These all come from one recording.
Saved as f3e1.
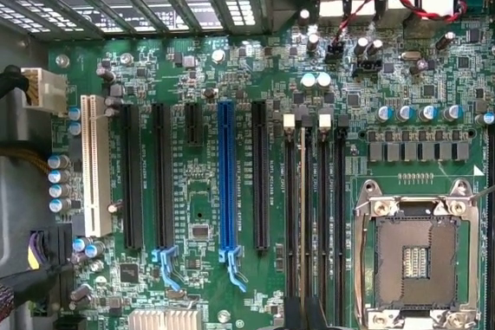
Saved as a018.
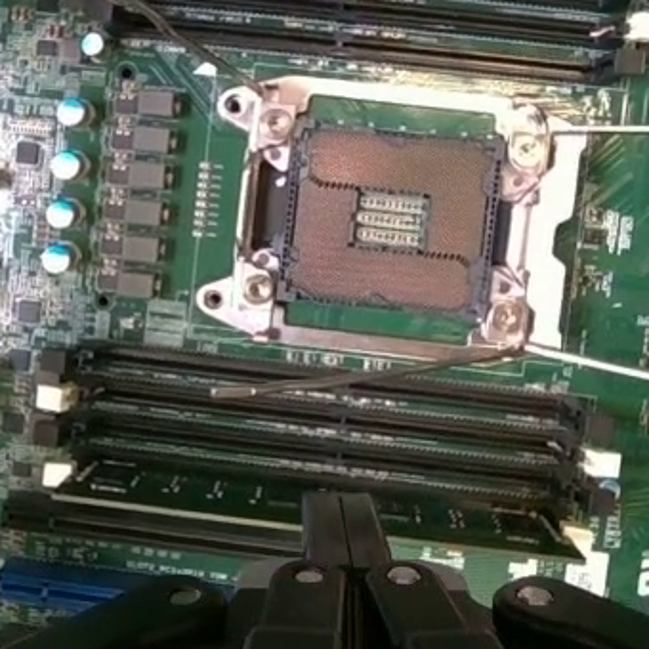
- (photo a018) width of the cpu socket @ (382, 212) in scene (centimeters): 5.8
